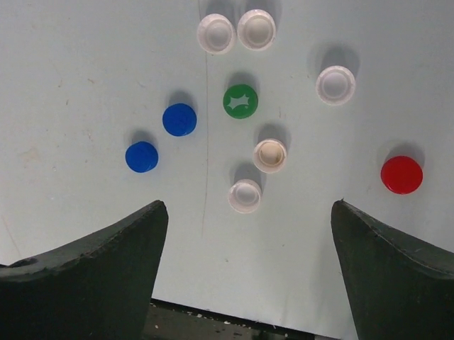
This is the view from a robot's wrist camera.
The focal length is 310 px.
[request] Identify which of the green cap at 239,102 and the blue cap at 179,115 is farther from the gripper's fingertips.
[reply] The blue cap.
[request] Is the claw right of the white bottle cap at 216,35? (yes/no)
[reply] Yes.
[request] In image coordinates, must the white bottle cap at 216,35 move up or down to reach the green cap at 239,102?
[reply] Down.
